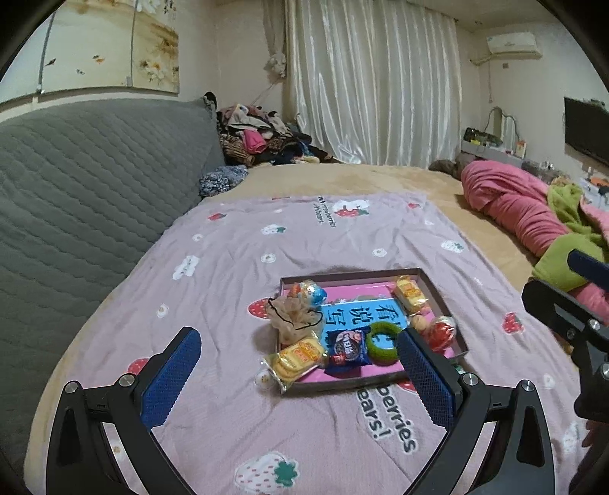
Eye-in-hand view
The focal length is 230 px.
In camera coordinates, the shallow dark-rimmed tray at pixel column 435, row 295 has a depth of 40.5 centimeters.
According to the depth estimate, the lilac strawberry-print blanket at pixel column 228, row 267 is 53.6 centimeters from the camera.
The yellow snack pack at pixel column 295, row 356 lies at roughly 29.5 centimeters from the camera.
